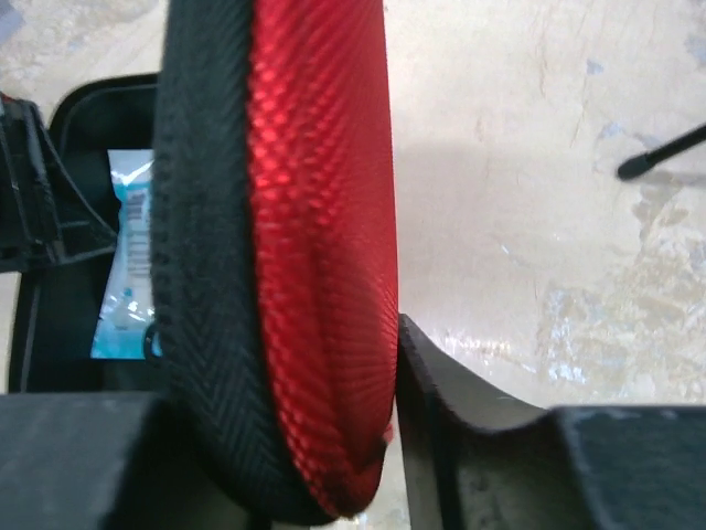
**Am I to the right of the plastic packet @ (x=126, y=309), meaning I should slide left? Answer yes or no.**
Yes

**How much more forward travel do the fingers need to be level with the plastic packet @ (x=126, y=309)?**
107 mm ahead.

